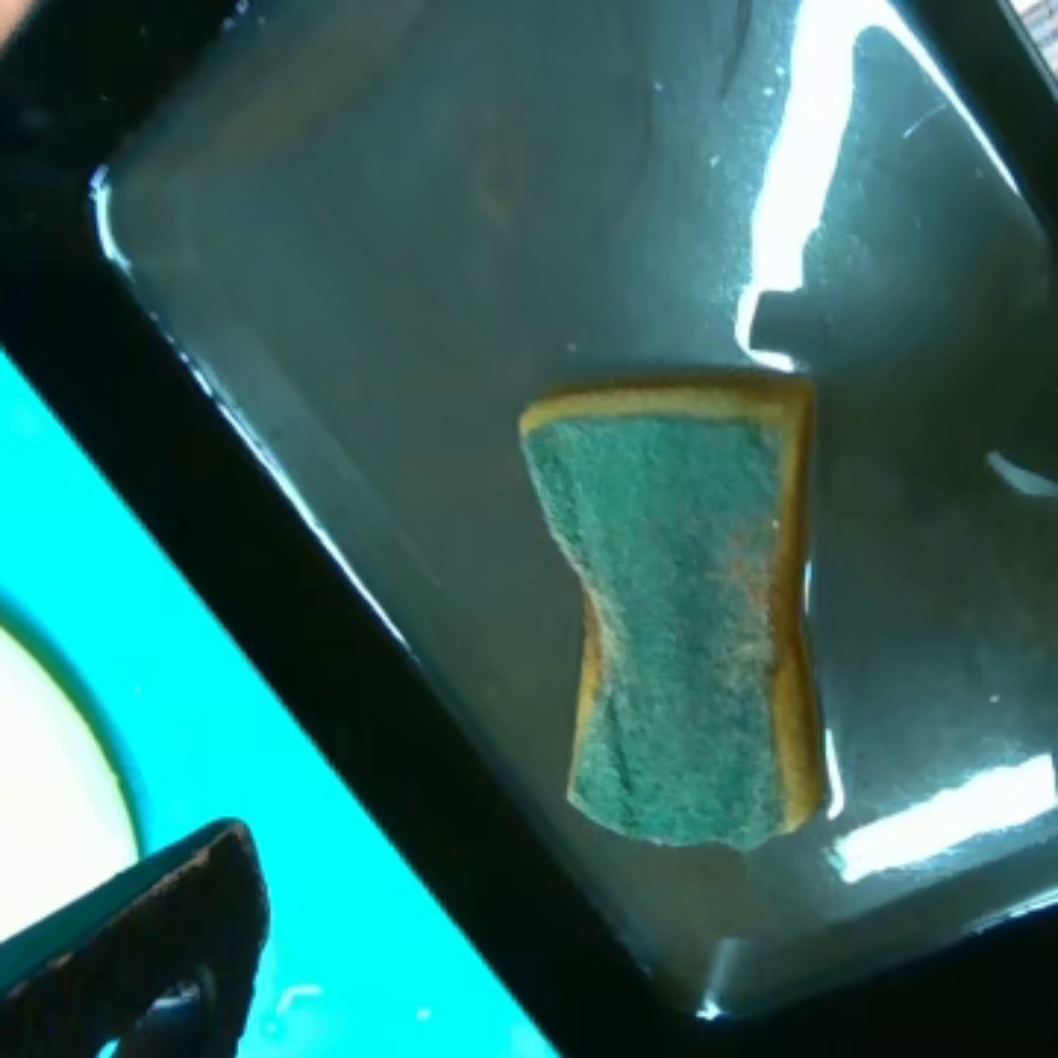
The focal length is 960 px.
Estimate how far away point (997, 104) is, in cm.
16.7
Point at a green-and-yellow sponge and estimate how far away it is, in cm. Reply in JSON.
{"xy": [683, 601], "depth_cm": 18.9}
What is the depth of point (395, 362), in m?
0.214
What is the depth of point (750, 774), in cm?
19.6
